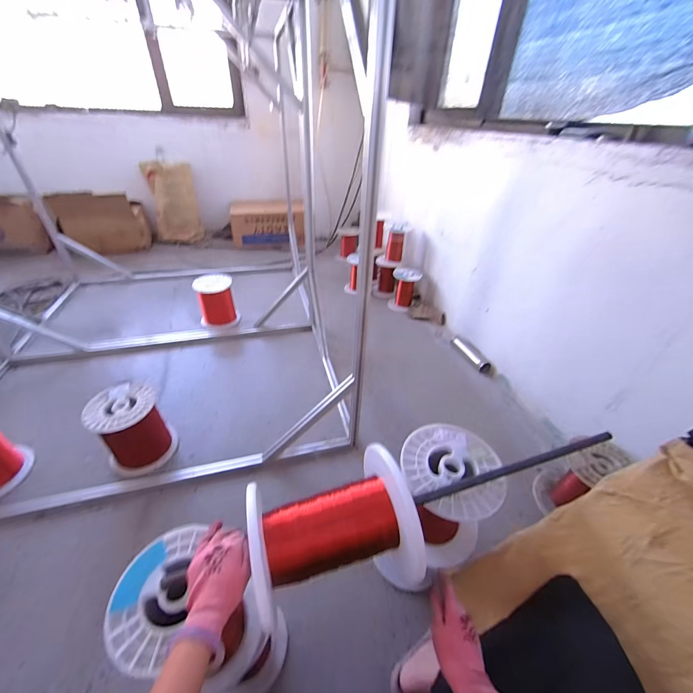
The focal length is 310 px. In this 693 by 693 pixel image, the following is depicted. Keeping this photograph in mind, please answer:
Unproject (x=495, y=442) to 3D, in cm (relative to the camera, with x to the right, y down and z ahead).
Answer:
(56.8, 36.5, 120.1)

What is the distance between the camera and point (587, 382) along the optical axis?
1040 millimetres

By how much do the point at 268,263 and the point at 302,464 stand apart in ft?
6.543

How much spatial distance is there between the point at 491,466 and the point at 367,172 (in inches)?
25.11

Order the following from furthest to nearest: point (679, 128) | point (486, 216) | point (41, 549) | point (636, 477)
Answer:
1. point (486, 216)
2. point (41, 549)
3. point (679, 128)
4. point (636, 477)

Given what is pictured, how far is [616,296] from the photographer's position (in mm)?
940

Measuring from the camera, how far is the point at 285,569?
17.59 inches

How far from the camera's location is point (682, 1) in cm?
72.3

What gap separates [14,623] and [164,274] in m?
2.050

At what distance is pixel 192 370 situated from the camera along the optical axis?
1463mm

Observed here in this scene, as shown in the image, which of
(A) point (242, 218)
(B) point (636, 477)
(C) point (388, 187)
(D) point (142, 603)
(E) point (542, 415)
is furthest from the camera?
(A) point (242, 218)

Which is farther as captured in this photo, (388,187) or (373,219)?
(388,187)

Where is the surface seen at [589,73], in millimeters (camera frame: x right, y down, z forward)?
(735, -827, 951)

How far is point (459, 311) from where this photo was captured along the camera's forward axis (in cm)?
161.7

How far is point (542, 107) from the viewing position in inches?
43.28

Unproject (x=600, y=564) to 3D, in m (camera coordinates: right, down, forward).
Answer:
(0.421, 0.360, 0.520)

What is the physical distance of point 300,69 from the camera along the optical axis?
1128 mm

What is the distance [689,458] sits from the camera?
47.6 centimetres

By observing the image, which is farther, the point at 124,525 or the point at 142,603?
the point at 124,525

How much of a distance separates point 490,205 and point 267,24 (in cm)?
138.4

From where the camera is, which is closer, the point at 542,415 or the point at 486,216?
the point at 542,415

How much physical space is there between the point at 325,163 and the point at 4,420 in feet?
7.233

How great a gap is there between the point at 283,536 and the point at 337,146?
2335mm
